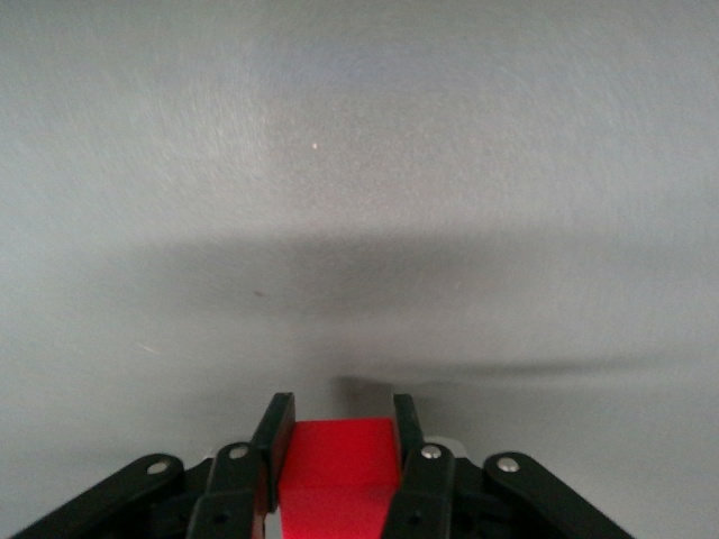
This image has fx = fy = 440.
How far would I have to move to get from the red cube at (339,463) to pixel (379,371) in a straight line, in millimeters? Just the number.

42

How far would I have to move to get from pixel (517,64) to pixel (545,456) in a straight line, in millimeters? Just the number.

139

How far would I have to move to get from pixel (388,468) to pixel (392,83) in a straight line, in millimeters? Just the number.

123

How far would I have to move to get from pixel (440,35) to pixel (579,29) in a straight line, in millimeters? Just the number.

42

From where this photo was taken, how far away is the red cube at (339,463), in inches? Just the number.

5.1

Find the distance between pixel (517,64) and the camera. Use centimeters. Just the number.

13.8

